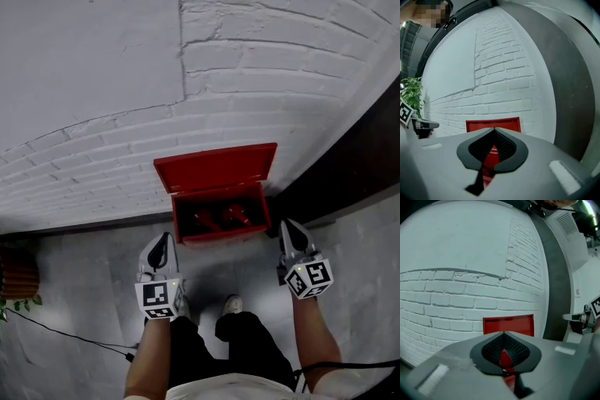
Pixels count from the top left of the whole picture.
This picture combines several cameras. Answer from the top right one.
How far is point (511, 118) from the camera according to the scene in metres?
0.32

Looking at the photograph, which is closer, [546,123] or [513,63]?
[546,123]

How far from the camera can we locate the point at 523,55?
0.31 m

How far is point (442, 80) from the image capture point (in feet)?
1.66

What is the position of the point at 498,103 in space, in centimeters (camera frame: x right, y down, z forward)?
(-1.0, 1.7, 34.1)

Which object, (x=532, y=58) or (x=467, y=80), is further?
(x=467, y=80)

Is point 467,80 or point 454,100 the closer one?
point 467,80

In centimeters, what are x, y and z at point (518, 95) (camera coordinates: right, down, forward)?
(10.1, -2.2, 31.5)

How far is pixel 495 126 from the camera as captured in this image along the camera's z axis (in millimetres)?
336

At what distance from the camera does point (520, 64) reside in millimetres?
315

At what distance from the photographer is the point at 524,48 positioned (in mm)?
305

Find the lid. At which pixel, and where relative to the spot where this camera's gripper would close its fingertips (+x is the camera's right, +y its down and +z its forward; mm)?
(492, 124), offset (-23, 96, 236)

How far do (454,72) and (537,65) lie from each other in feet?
2.23

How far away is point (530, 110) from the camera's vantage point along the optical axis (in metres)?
0.30

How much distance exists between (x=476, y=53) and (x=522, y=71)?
41.3 cm

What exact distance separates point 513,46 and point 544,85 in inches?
12.91

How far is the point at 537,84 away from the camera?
291 mm

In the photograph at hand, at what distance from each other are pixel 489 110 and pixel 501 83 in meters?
0.18
